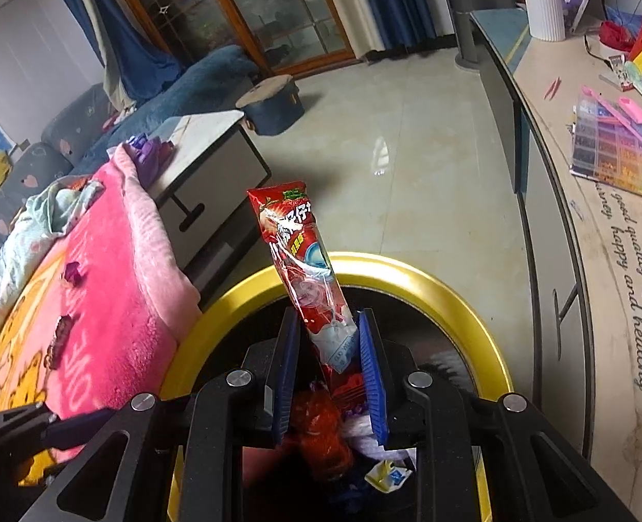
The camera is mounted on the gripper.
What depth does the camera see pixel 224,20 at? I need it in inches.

73.8 in

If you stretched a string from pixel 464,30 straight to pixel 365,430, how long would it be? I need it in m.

1.694 m

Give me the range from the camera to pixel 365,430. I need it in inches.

12.6 in

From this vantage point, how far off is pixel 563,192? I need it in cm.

27.6 cm

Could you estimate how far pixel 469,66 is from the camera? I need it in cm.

128.6 cm

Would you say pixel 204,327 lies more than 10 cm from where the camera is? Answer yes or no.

yes

